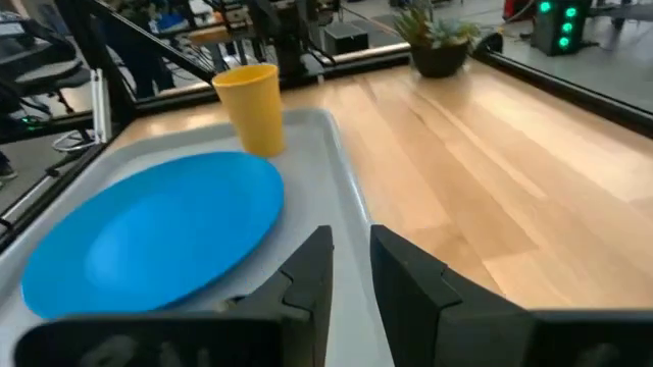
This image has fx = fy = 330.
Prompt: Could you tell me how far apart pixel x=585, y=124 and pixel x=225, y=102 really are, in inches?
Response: My estimate is 17.6 inches.

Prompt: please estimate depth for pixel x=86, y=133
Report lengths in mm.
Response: Roughly 730 millimetres from the viewpoint.

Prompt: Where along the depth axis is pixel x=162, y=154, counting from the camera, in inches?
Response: It's about 20.7 inches away.

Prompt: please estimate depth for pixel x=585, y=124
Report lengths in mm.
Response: It's about 407 millimetres away.

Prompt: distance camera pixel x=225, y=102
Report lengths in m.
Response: I'd estimate 0.412 metres.

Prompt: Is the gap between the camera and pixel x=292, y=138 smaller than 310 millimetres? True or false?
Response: false

